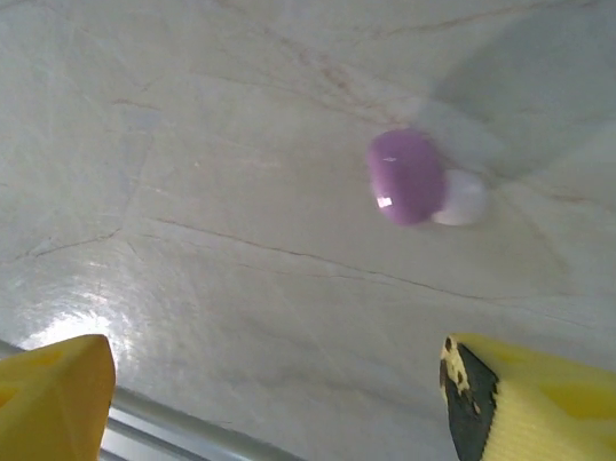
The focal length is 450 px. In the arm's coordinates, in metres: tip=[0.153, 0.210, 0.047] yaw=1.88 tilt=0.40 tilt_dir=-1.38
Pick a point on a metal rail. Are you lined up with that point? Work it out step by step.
Metal rail: at (171, 427)
Going straight down, the gripper lands at: (327, 261)
Gap right in the picture ~ -0.066 m
Gap up in the picture ~ -0.101 m
Picture right, in the arm's axes = (cos(yaw), sin(yaw)) = (cos(1.88), sin(1.88)) = (-0.304, 0.953)
Picture up, in the arm's axes = (-sin(yaw), cos(yaw)) = (-0.953, -0.304)
Move = gap right * picture right + gap up * picture up = -0.066 * (-0.304, 0.953) + (-0.101) * (-0.953, -0.304) = (0.116, -0.032) m
New position = tip + move = (0.153, 0.210) + (0.116, -0.032) = (0.269, 0.178) m
Distance to move = sqrt(0.116**2 + (-0.032)**2) = 0.120 m
Lined up (within 0.02 m)? 0.120 >= 0.02, so no
